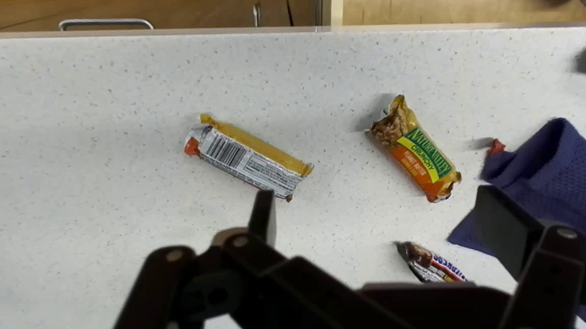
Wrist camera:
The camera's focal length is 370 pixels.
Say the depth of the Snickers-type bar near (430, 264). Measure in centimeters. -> 43.0 cm
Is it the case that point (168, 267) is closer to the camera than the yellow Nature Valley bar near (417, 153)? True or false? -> true
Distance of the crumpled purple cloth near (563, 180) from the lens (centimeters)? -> 36.1 cm
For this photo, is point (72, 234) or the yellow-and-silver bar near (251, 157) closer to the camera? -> the yellow-and-silver bar near (251, 157)
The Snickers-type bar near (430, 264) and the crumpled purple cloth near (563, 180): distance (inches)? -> 6.4 in
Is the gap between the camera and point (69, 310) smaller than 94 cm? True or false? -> true
